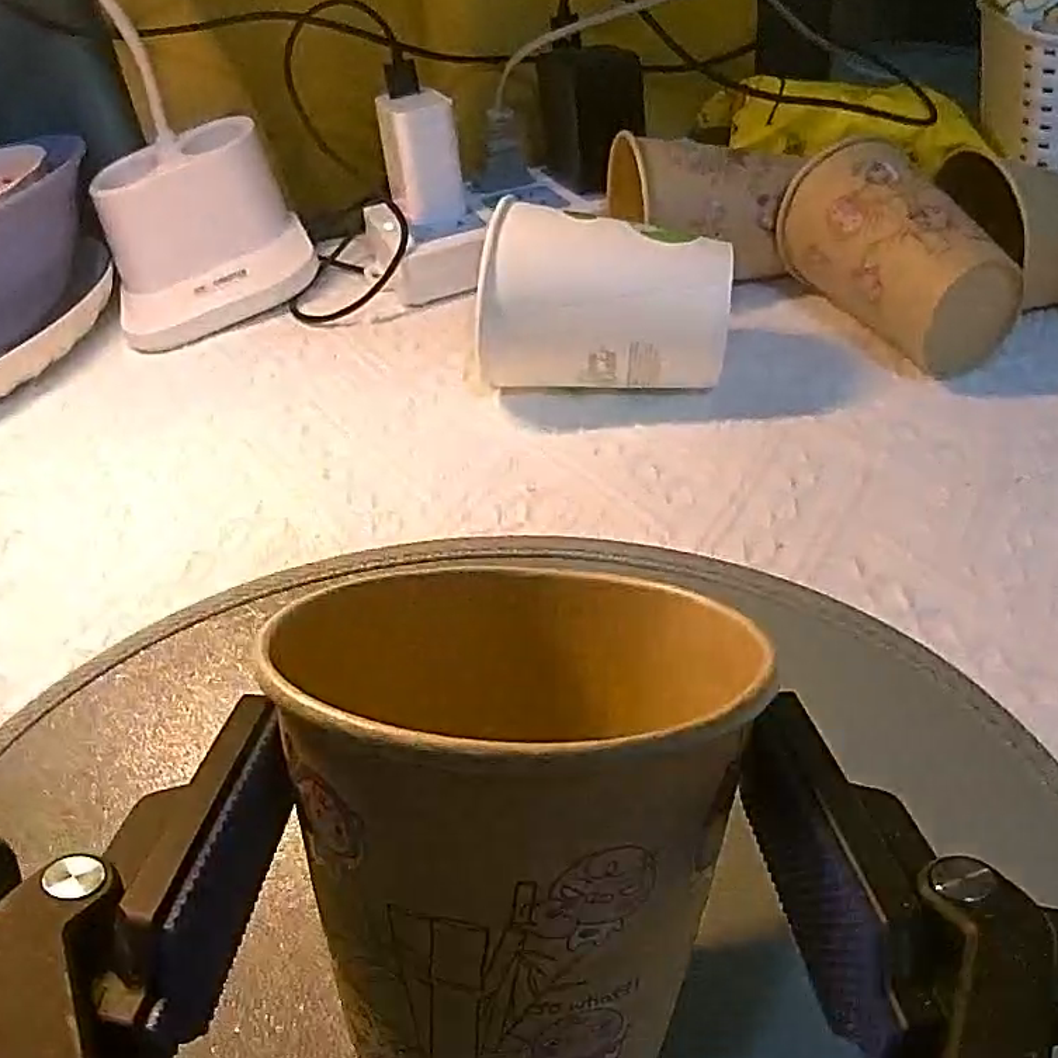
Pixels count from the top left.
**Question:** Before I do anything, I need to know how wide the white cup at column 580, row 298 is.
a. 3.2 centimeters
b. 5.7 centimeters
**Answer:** b

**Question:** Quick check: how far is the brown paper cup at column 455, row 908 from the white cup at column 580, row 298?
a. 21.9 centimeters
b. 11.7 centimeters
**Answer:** a

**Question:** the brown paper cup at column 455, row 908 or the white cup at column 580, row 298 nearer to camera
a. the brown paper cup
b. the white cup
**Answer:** a

